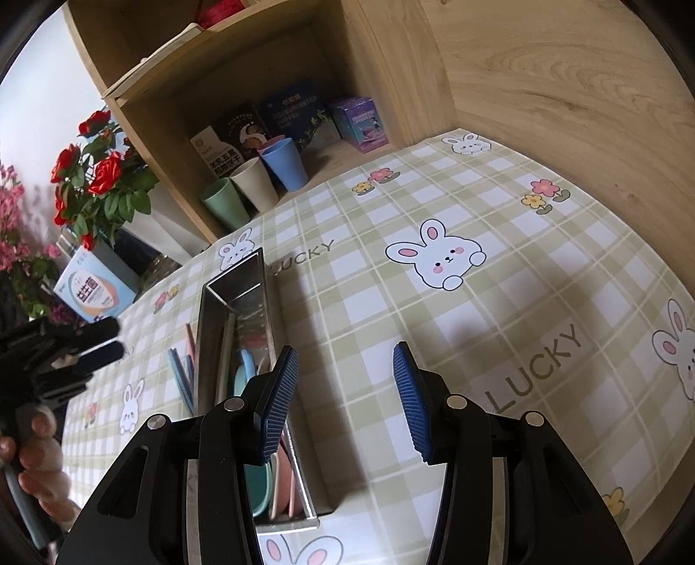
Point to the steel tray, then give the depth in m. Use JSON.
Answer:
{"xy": [243, 300], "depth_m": 0.324}

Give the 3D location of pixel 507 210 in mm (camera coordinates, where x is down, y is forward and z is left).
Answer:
(-88, 250, -183)

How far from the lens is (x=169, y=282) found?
475 mm

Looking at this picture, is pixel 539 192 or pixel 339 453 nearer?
pixel 339 453

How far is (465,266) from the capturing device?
0.23m

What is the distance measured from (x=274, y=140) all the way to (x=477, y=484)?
64.2 centimetres

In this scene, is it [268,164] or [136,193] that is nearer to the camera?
[136,193]

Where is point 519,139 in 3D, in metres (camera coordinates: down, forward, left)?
(-0.228, 0.297, -0.270)

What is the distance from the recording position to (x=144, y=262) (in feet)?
2.20

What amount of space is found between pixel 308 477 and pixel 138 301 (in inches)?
23.49

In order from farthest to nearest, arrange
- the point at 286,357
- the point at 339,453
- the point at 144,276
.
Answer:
1. the point at 144,276
2. the point at 339,453
3. the point at 286,357

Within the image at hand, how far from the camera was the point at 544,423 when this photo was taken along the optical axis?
58mm

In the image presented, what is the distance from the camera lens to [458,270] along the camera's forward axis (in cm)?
22.9

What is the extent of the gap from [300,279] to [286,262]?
1.84 inches

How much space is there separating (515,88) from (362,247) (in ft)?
1.07

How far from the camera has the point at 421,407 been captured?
78mm

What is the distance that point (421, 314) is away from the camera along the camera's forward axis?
217mm

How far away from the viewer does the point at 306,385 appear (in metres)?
0.21
